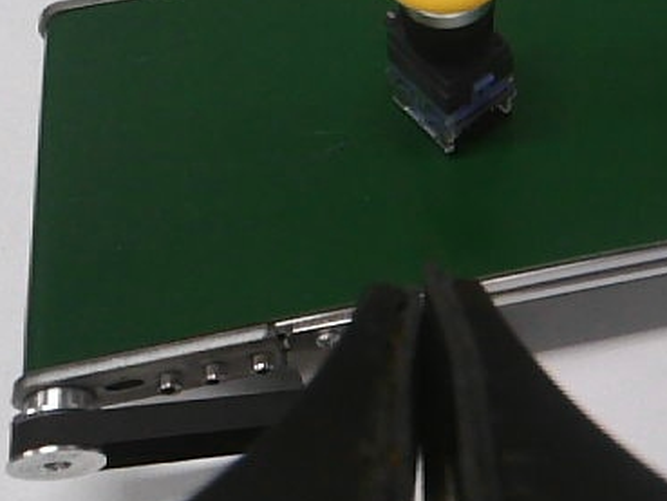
- pixel (181, 71) z distance from camera: 13.2 inches.
- pixel (573, 47) depth from viewpoint: 12.4 inches.
- pixel (485, 415) depth from viewpoint: 3.3 inches.
- pixel (42, 492) depth from viewpoint: 13.5 inches.
- pixel (156, 340) z-depth: 11.3 inches.
